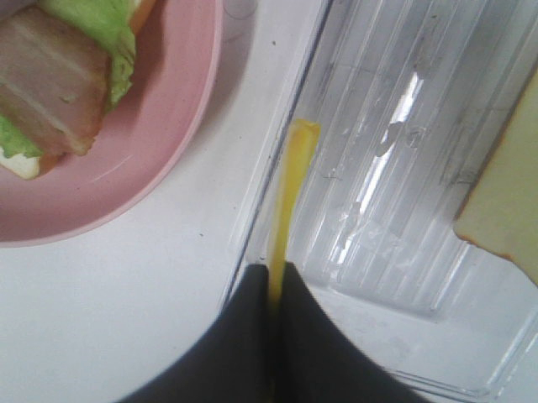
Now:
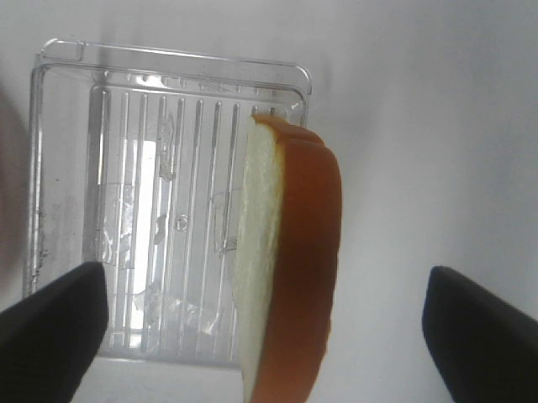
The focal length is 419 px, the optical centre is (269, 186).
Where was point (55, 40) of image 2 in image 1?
out of view
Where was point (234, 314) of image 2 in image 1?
[436, 256]
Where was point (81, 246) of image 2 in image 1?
[285, 139]
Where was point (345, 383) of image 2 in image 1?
[523, 351]
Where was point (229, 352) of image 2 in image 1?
[412, 295]
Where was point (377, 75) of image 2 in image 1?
out of view
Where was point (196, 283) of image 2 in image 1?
[405, 212]
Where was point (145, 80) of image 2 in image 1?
out of view
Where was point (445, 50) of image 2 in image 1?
out of view
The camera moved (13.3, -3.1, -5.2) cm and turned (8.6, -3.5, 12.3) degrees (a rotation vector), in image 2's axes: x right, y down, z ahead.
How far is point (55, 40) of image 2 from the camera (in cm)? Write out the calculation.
Match in image 1: out of view, so can't triangulate
Depth ≈ 24.0 cm
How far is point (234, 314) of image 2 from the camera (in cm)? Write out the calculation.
Match in image 1: (436, 256)
Lens distortion: small
With the camera's turn undone = (436, 256) rotated by (-8.6, 3.5, -12.3) degrees = (491, 282)
Disparity in x = 491 - 234 = 257 px
Pixels from centre = 491 - 269 = 222 px
Depth = (focal length · move right - pixels from centre · move ahead) / disparity = (419 · 13.3 - 222 · (-5.2)) / 257 = (5572.7 - (-1154.4)) / 257 = 6727.1 / 257 = 26.2 cm
